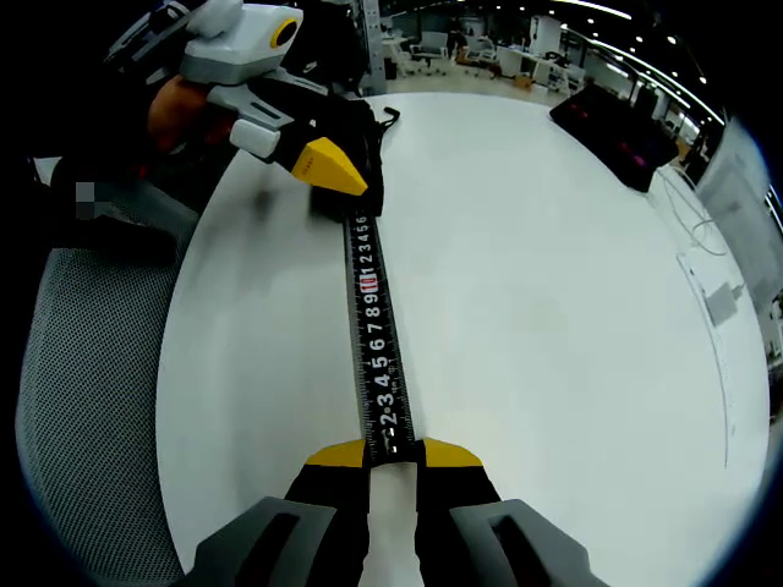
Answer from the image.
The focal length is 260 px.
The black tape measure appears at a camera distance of 11.8 centimetres.
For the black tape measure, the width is 2.2 centimetres.
